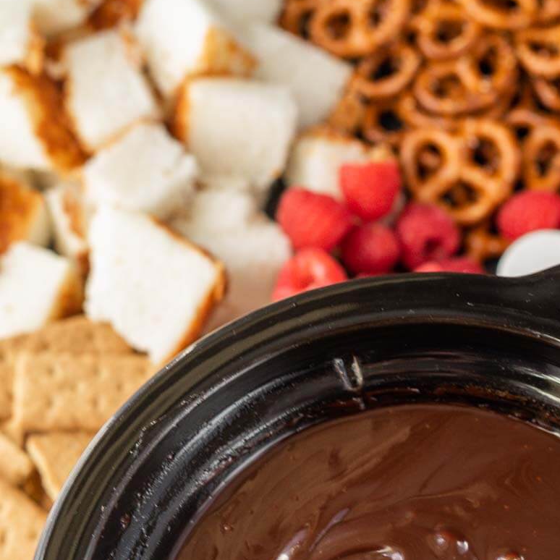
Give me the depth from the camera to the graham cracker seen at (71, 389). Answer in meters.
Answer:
About 0.441 m.
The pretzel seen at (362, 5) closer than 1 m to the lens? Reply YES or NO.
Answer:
YES.
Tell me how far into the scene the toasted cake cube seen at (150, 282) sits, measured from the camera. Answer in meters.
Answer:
About 0.449 m.
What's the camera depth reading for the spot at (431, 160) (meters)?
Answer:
About 0.470 m.
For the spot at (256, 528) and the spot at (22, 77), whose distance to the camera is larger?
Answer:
The spot at (22, 77).
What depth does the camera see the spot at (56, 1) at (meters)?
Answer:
About 0.461 m.
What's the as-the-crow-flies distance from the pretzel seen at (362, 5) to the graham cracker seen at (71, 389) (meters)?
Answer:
About 0.131 m.
